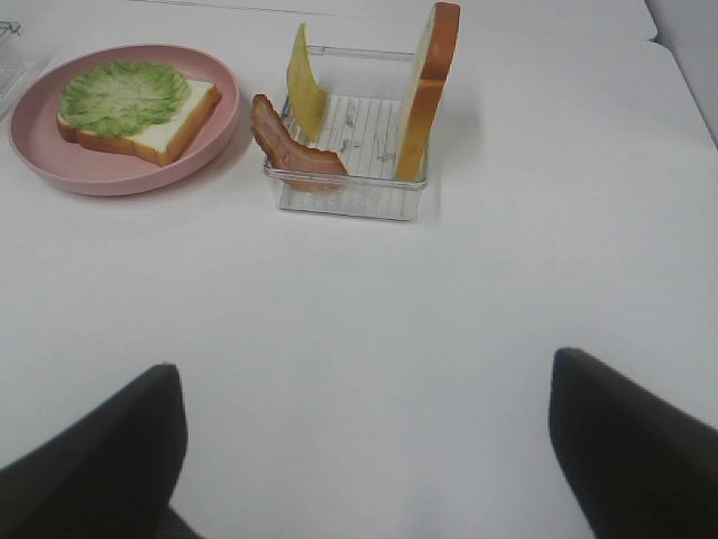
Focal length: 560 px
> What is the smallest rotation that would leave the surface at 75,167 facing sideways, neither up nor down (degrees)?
86
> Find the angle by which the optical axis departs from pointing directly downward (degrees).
38
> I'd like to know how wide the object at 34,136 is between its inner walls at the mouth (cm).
19.7
